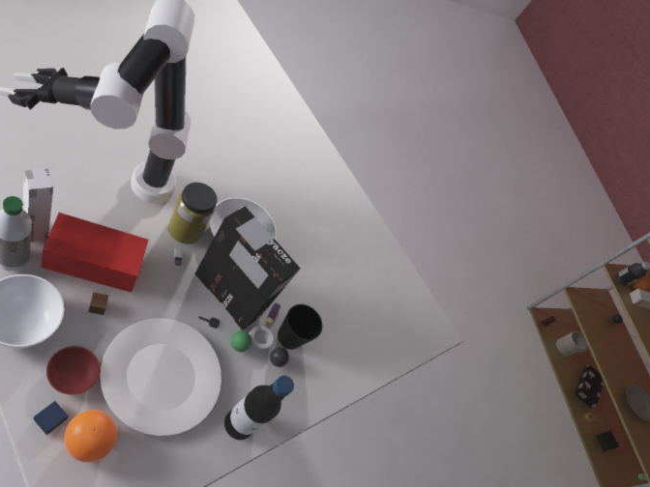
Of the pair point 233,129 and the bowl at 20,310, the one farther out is point 233,129.
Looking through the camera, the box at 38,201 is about 38.1 inches away.
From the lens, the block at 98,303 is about 40.6 inches away.
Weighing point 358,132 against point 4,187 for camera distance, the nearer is point 4,187.
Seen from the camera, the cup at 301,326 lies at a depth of 47.9 inches.
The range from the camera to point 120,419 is 38.3 inches.
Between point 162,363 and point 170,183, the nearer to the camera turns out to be point 162,363.
